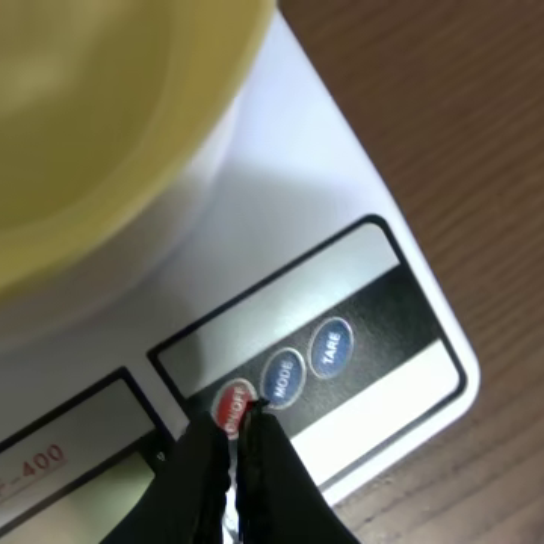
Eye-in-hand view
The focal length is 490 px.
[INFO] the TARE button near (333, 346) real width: 1.1 cm
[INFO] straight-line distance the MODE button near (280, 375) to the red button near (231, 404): 1.4 cm
